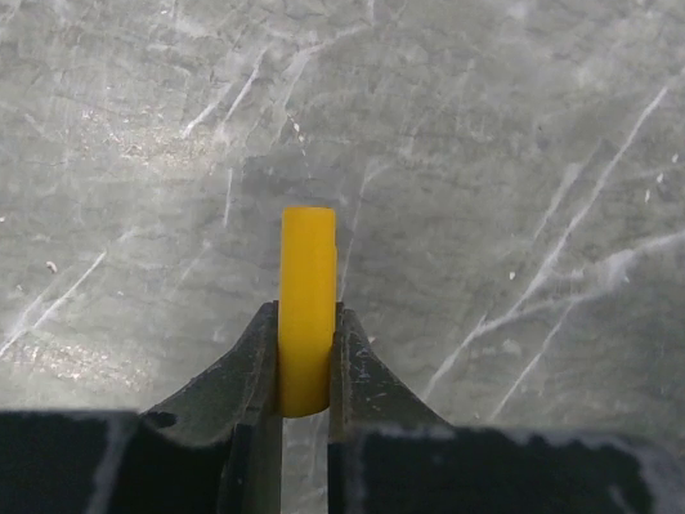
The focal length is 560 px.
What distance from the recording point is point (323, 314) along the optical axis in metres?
0.115

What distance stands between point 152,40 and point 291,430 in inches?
5.84

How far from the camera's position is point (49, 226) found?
0.611ft

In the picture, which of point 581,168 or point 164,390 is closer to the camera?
point 164,390

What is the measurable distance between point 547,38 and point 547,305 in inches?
4.12

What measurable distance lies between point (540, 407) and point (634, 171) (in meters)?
0.104

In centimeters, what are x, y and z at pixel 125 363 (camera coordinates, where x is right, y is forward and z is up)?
(-7.7, 19.6, -3.8)

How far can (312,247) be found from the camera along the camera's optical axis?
111 mm

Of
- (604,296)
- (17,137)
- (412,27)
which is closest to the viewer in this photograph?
(17,137)

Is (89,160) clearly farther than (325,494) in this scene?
No

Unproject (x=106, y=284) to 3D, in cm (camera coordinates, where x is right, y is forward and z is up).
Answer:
(-8.2, 19.2, -0.9)

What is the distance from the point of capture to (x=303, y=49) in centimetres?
19.5

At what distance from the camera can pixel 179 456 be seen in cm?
5.1

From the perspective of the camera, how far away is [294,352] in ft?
0.376

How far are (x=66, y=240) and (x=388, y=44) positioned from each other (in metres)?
0.132

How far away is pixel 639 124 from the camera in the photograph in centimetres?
22.4

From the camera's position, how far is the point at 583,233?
0.225 meters

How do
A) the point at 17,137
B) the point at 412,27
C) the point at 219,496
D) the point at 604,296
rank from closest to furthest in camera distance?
the point at 219,496 < the point at 17,137 < the point at 412,27 < the point at 604,296

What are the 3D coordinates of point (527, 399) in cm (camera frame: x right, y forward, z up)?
(7.6, 22.9, -5.9)

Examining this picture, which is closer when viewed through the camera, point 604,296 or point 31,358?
point 31,358

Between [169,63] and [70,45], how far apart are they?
0.032 metres

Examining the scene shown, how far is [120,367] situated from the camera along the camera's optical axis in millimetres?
196

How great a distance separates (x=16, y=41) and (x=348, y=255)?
0.132 m
